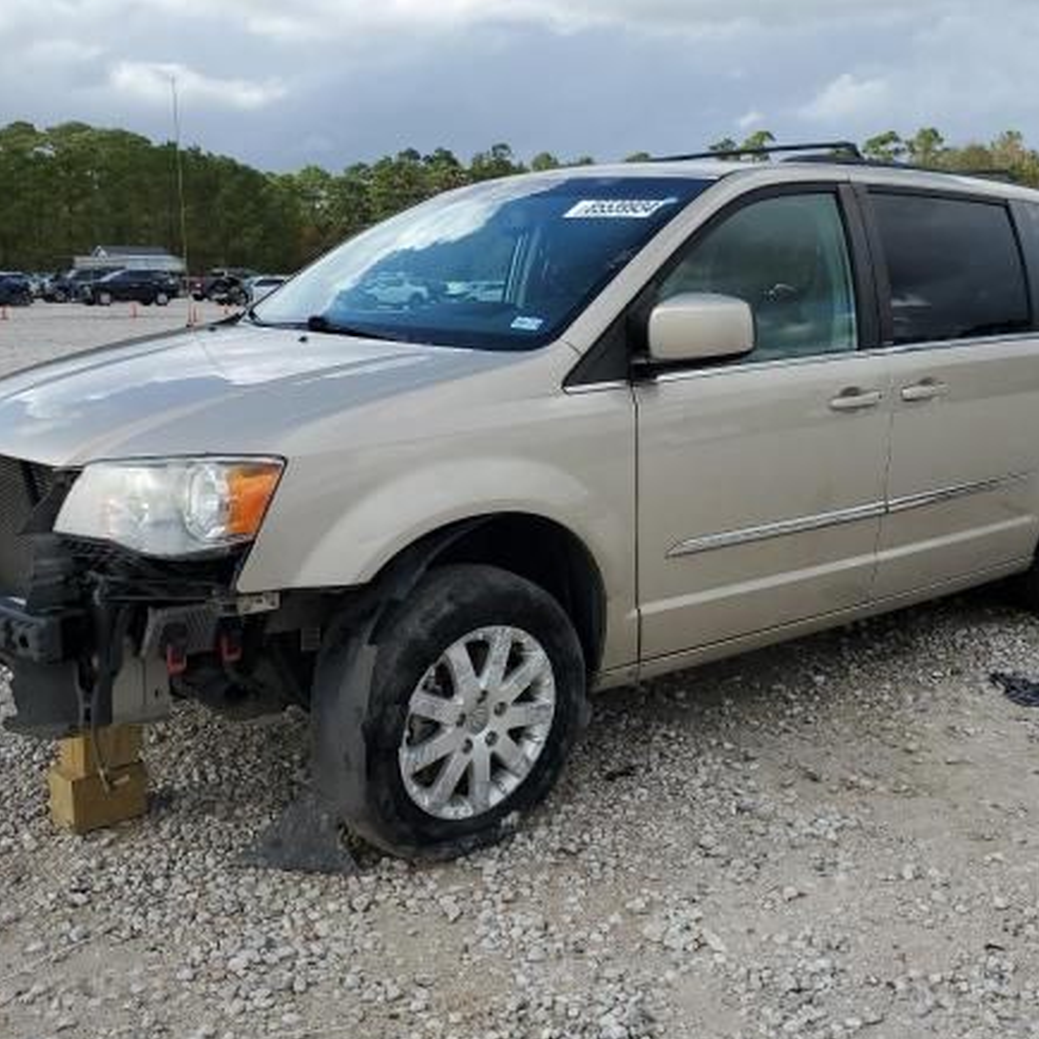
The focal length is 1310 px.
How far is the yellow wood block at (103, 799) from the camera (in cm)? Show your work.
Edges: (48, 799), (148, 799)
True size ≈ 27.4 cm
Size in the image = 148 − 48 = 100 px
Depth = focal length × true size / size in the image = 1310 × 27.4 / 100 = 358.9 cm
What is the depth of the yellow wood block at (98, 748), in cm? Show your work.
Edges: (57, 755), (142, 747)
True size ≈ 23.2 cm
Size in the image = √((142 − 57)² + (755 − 747)²) = 85 px
Depth = focal length × true size / size in the image = 1310 × 23.2 / 85 = 357.6 cm
